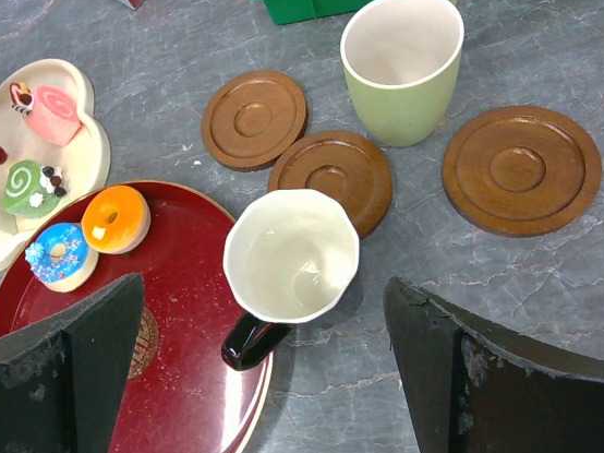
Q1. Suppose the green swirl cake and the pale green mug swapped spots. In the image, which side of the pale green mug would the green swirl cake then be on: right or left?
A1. right

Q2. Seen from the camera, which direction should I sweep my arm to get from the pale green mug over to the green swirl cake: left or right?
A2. left

